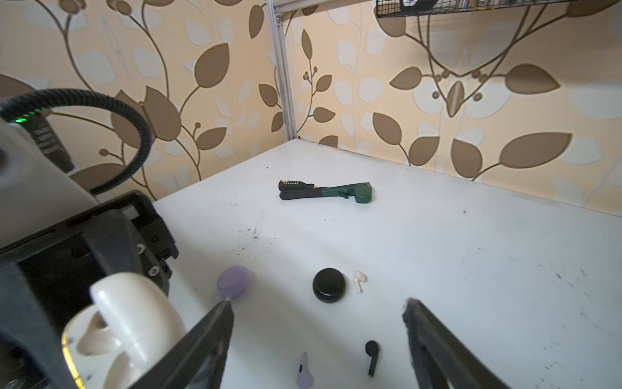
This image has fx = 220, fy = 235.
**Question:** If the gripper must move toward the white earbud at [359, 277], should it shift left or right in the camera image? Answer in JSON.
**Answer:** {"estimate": "right"}

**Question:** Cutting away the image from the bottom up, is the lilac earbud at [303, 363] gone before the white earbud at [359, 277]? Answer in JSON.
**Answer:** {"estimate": "yes"}

